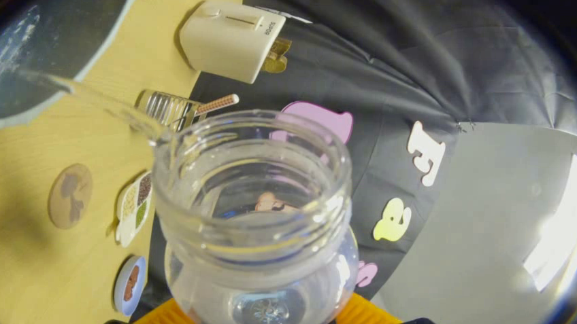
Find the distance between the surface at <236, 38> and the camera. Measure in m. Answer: I'd estimate 0.305 meters.
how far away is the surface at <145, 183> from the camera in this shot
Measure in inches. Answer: The depth is 15.0 inches.
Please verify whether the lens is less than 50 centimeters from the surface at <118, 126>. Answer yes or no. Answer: Yes.
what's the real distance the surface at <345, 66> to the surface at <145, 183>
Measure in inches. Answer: Just about 35.8 inches.
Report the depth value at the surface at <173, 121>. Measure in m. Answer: Its depth is about 0.318 meters.
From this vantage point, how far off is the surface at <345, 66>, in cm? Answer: The depth is 88.7 centimeters.
